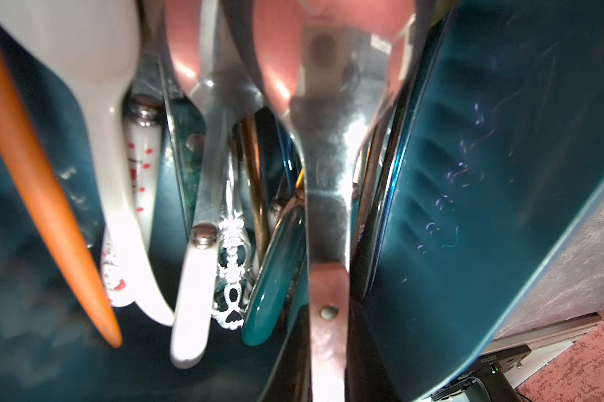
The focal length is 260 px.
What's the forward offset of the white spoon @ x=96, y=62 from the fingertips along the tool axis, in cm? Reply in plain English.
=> Measured along the approach axis, the fingertips are short of the white spoon @ x=96, y=62 by 0.8 centimetres.
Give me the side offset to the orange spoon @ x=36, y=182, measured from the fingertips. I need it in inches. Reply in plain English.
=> Lining my fingers up with the orange spoon @ x=36, y=182 takes a sideways move of 3.3 inches to the left.
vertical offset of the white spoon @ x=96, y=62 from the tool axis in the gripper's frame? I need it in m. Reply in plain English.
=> The up/down move of the end effector in its own frame that lines it up with the white spoon @ x=96, y=62 is 0.082 metres up.
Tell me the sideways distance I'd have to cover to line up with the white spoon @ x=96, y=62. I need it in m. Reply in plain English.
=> The lateral shift required before the jaws line up with the white spoon @ x=96, y=62 is 0.059 metres to the left.
